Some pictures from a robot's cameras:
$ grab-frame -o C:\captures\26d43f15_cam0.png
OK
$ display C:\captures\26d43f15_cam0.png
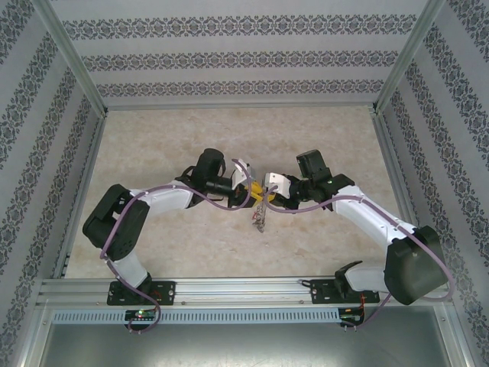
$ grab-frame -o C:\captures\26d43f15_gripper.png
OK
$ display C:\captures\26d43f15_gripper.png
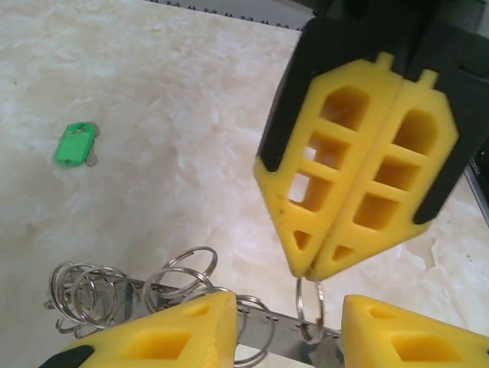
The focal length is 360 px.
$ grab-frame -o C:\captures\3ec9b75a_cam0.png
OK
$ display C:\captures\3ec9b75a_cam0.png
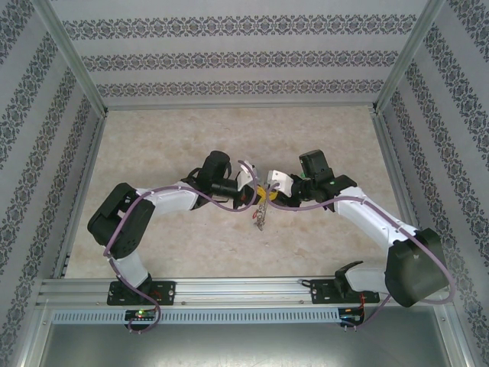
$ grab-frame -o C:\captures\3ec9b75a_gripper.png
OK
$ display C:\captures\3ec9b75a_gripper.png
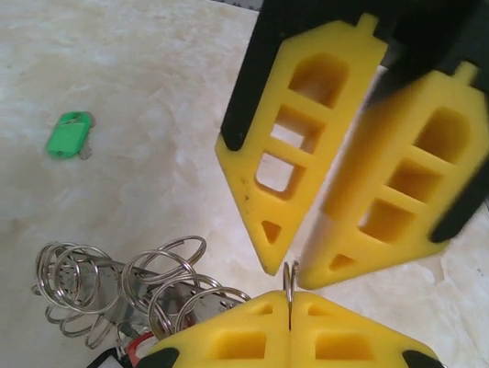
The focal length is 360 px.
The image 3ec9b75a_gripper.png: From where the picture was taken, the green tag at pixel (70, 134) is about 273 mm away.
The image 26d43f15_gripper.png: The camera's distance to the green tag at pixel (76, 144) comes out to 289 mm.
